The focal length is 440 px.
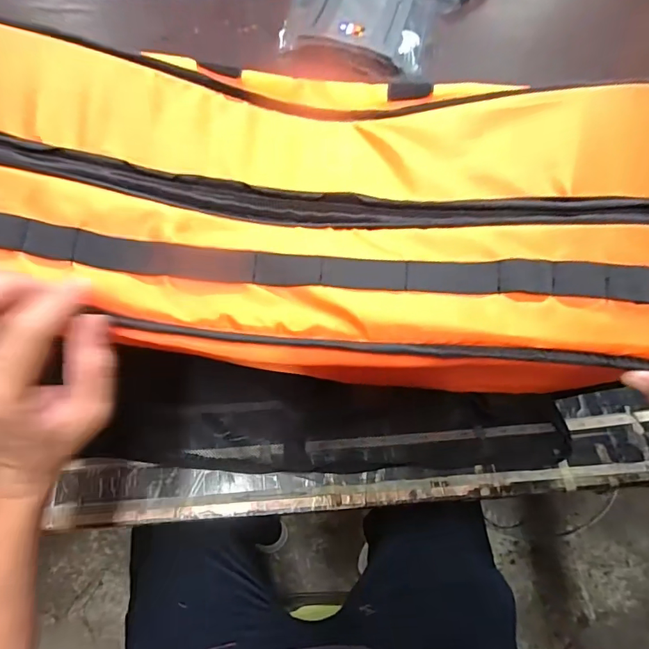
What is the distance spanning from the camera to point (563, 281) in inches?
12.85

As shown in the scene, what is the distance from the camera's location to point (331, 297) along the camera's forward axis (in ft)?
1.081

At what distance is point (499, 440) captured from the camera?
57.3cm

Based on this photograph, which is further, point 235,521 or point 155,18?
point 235,521

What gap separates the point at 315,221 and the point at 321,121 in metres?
0.110

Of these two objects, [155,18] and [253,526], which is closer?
[155,18]

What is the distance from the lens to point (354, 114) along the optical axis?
418mm

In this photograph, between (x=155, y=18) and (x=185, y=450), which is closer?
(x=185, y=450)

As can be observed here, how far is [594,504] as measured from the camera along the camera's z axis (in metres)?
1.163

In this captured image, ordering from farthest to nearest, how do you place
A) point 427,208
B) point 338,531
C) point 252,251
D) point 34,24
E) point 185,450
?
point 338,531 > point 34,24 > point 185,450 > point 427,208 > point 252,251

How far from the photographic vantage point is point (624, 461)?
1.841 ft

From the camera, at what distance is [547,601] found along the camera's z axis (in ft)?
3.730

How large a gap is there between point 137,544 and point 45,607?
0.710 m

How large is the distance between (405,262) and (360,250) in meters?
0.035

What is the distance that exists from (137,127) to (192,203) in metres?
0.084

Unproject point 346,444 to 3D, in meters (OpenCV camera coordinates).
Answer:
(0.025, 0.150, 0.535)

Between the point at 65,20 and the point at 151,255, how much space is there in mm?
827

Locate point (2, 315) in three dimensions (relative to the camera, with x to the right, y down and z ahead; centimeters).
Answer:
(-18.2, -0.4, 23.9)

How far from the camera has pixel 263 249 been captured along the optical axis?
33.8 cm

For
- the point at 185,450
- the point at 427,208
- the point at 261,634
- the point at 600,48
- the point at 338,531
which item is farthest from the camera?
the point at 338,531

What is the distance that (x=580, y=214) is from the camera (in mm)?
351

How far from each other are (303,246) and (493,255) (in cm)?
13.7

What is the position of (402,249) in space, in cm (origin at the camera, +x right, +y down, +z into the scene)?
(5.6, -5.3, 34.6)
